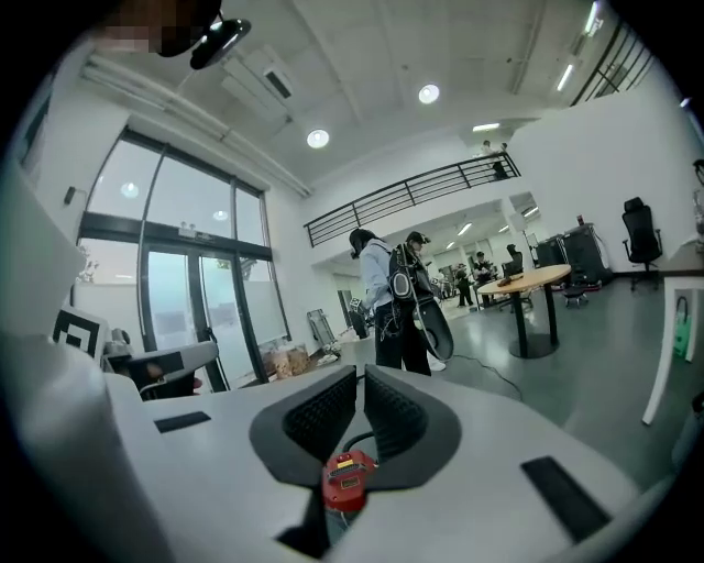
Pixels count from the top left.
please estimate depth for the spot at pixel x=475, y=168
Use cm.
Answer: 371.2 centimeters
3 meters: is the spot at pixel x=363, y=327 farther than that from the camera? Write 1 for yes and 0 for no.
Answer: 1
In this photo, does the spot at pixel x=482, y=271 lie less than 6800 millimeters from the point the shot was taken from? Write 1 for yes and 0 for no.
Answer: 1
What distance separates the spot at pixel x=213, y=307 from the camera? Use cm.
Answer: 240.4 centimeters
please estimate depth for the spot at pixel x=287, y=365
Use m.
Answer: 2.941 meters
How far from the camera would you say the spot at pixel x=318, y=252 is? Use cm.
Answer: 514.6 centimeters
